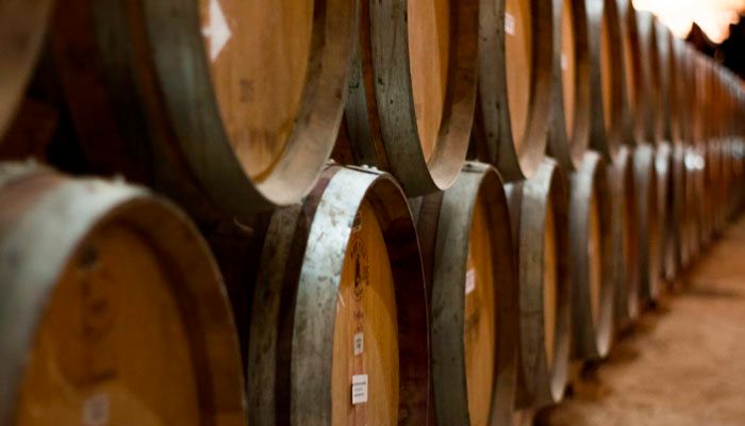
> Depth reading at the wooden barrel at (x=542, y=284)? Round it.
11 feet
